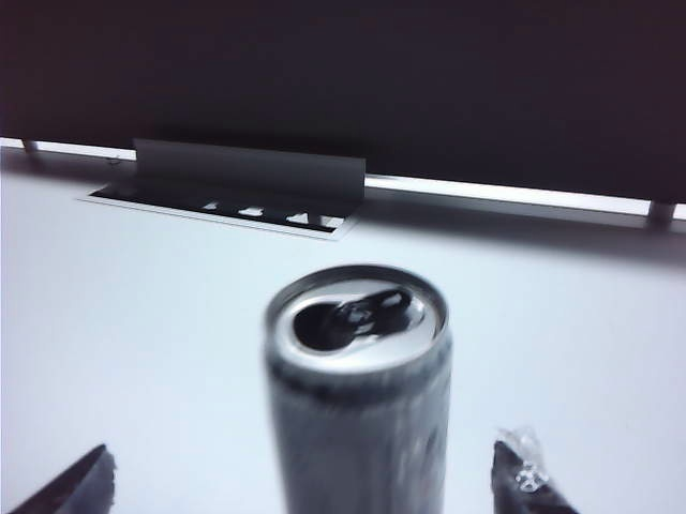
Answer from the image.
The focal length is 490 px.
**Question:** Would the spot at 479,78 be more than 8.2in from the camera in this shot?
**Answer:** yep

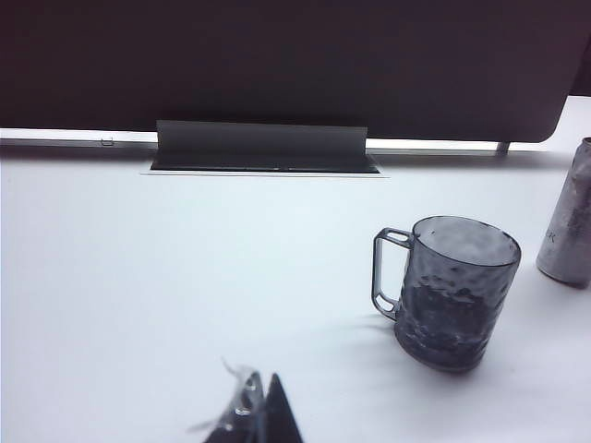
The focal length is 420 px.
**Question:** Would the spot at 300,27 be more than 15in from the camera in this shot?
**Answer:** yep

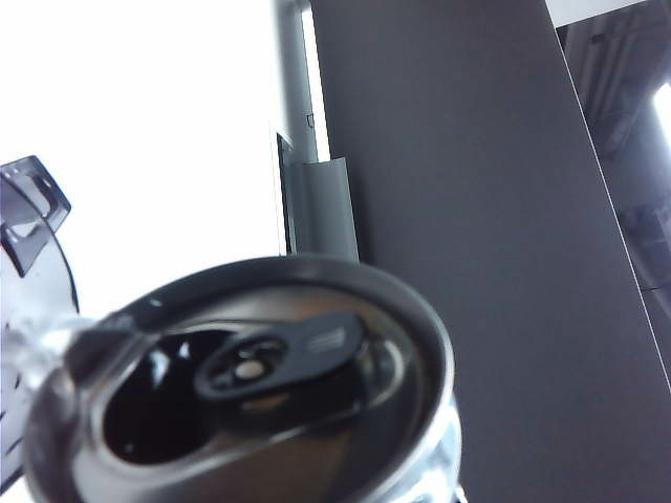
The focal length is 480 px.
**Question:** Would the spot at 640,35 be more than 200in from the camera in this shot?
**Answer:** nope

